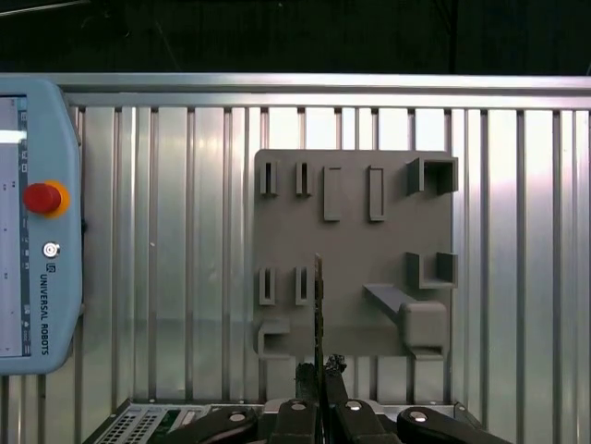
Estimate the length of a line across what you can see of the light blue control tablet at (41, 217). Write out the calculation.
True size ≈ 29.0 cm
Endpoints: (41, 80), (41, 373)
Size in pixels = 373 - 80 = 293 px
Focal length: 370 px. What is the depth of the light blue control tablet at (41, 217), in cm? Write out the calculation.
Distance = focal length × true size / size in pixels = 370 × 29.0 / 293 = 36.6 cm
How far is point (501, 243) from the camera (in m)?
0.39
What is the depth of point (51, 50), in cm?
118.2
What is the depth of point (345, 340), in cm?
38.6
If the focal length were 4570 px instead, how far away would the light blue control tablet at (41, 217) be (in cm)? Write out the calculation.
Distance = focal length × true size / size in pixels = 4570 × 29.0 / 293 = 452.3 cm
